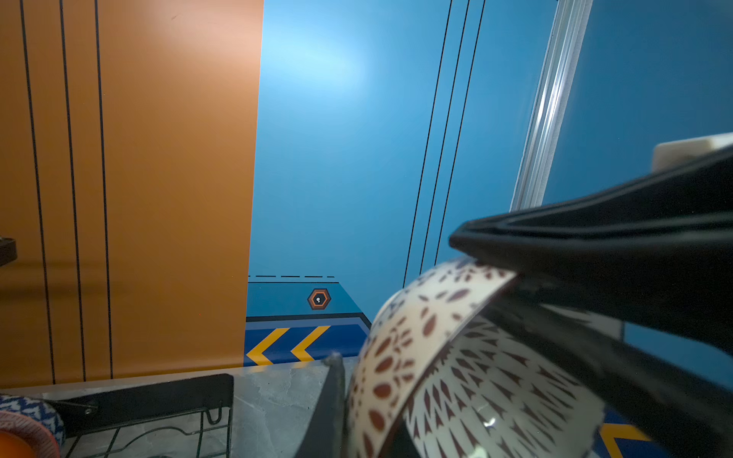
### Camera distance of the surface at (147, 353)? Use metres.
0.441 m

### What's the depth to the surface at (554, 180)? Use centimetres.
56.0 cm

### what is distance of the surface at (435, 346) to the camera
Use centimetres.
5.7 cm

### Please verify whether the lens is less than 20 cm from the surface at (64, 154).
No

